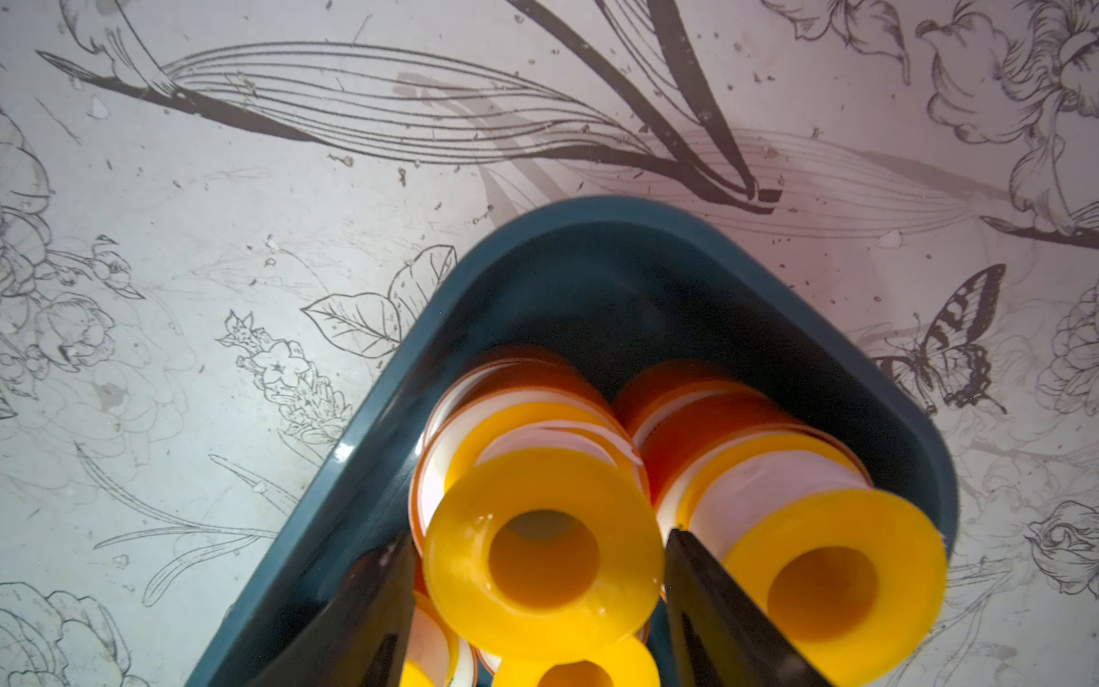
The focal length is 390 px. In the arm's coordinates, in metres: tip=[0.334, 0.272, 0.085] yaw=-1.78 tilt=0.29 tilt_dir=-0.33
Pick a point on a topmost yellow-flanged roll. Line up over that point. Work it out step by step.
Topmost yellow-flanged roll: pixel (475, 571)
Going straight down, the gripper lands at: (542, 557)
Gap right in the picture ≈ -0.015 m
Gap up in the picture ≈ 0.006 m (as if seen from straight overhead; perspective puts the point's pixel below the landing spot)
Picture right, in the arm's axes = (cos(yaw), sin(yaw)) = (cos(-1.78), sin(-1.78)) = (-0.208, -0.978)
Picture up, in the arm's axes = (-sin(yaw), cos(yaw)) = (0.978, -0.208)
Move = gap right × picture right + gap up × picture up = -0.015 × (-0.208, -0.978) + 0.006 × (0.978, -0.208) = (0.009, 0.013) m
New position = tip + move = (0.334, 0.272) + (0.009, 0.013) = (0.343, 0.285) m
Length of the move = √(0.009² + 0.013²) = 0.016 m
Lined up before moving (within 0.02 m)? 0.016 < 0.02, so yes
